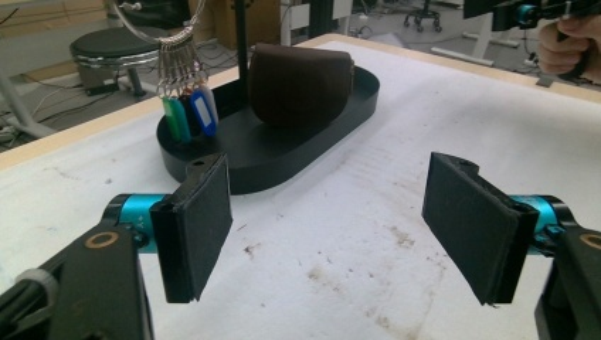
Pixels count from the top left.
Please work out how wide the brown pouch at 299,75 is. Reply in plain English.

The span of the brown pouch at 299,75 from edge to edge is 4.2in.

